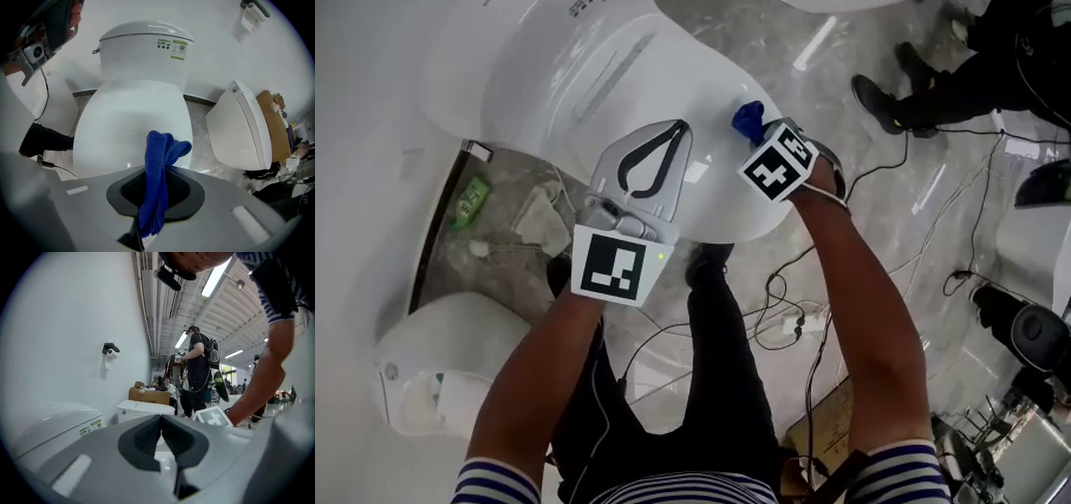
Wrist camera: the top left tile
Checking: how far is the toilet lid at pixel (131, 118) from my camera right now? 20.2 centimeters
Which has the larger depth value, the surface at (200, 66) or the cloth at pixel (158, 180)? the surface at (200, 66)
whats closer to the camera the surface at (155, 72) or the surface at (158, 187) the surface at (158, 187)
